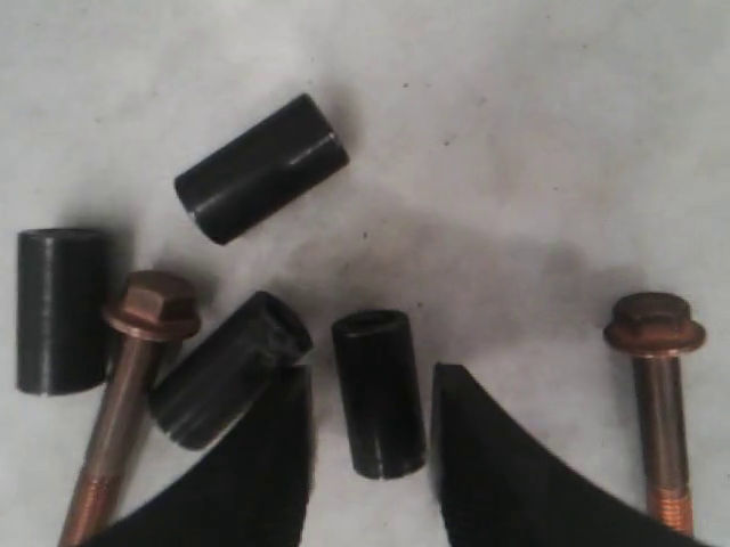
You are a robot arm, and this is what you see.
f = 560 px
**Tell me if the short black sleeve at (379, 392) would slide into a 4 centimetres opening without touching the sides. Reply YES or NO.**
YES

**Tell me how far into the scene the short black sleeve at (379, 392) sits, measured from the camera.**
It's 12.1 centimetres away.

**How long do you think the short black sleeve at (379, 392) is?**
Maybe 3.7 centimetres.

